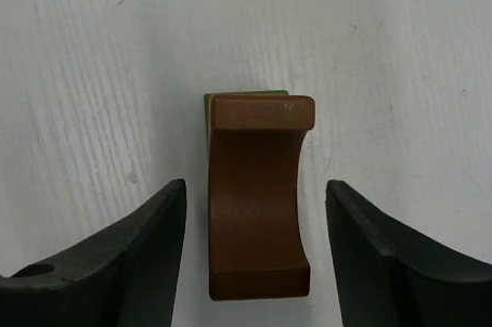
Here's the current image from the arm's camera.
<question>The distance from the gripper fingertips to the brown block at [258, 261] is what (centimeters)?</question>
<answer>Approx. 3.4 cm.</answer>
